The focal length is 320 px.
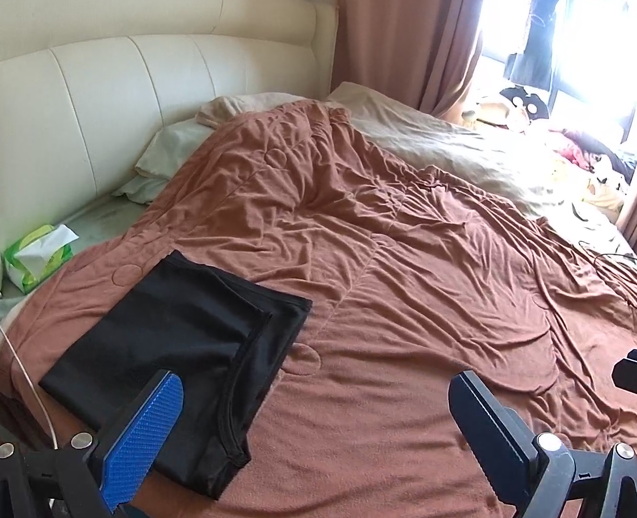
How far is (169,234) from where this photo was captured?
530 millimetres

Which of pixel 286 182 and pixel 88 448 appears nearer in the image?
pixel 88 448

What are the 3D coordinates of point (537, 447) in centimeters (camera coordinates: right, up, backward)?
(6.0, -4.9, -6.0)

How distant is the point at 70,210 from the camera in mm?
504

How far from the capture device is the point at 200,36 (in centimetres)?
71.7

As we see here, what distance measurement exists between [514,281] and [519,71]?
1.584m

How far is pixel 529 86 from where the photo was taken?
136.4 centimetres

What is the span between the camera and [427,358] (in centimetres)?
38.7

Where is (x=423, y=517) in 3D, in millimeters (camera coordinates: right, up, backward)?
(103, -243, -218)

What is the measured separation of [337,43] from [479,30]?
0.728 meters

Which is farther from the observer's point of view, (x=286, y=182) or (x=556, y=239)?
(x=556, y=239)

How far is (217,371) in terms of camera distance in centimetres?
32.1

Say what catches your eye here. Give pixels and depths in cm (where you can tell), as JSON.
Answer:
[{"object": "beige sheet", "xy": [456, 146], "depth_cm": 103.9}, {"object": "folded black garment", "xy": [186, 344], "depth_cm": 34.1}, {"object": "bright window", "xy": [570, 22]}, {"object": "green tissue pack", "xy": [37, 256], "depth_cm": 36.8}, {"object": "pale pillow", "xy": [169, 162], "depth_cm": 61.4}, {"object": "brown blanket", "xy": [414, 282], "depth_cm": 54.5}]

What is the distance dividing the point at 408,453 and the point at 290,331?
0.668 feet

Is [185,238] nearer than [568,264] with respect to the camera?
Yes

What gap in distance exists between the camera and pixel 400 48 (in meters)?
1.289

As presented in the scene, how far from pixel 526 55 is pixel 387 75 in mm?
894

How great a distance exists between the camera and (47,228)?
0.419 meters
